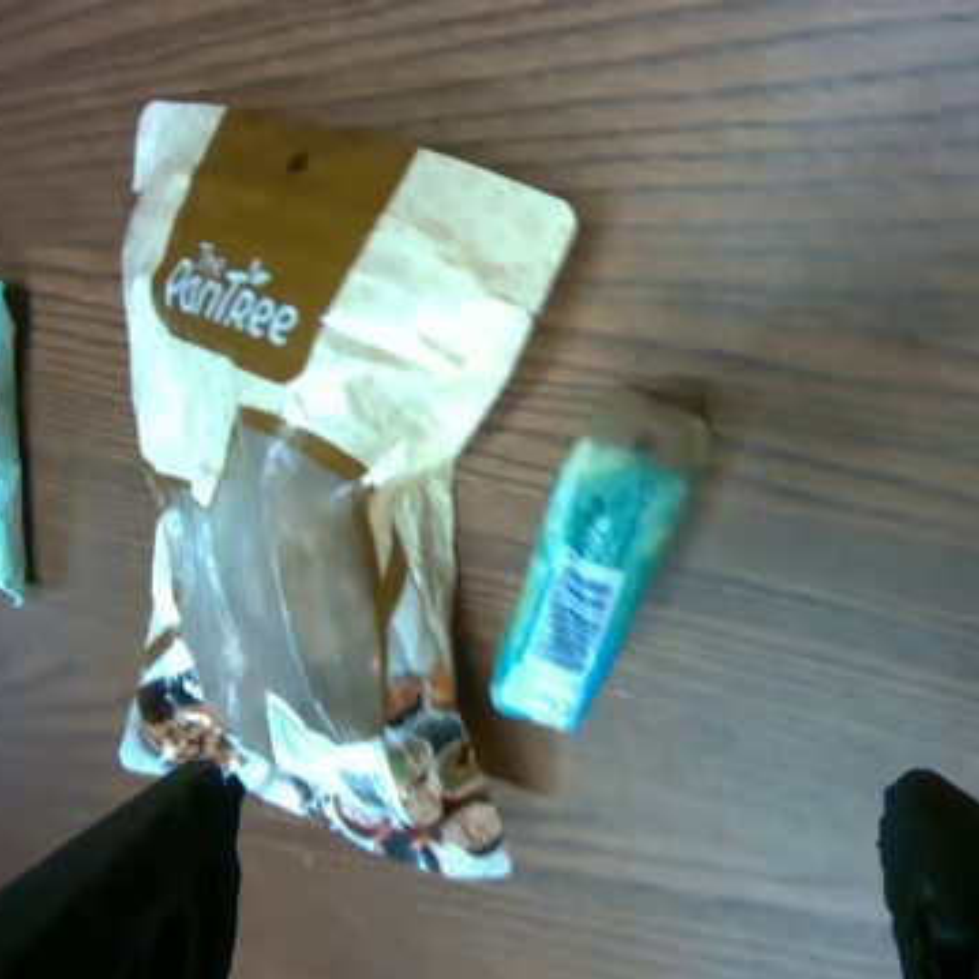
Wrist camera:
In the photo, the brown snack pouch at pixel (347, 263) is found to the left of the gripper.
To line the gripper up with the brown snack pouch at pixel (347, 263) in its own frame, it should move 0.057 metres left and 0.032 metres up.
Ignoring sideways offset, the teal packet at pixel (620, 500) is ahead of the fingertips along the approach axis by 0.104 metres.
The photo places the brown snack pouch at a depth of 0.209 metres.
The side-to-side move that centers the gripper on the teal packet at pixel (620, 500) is 0.007 metres right.
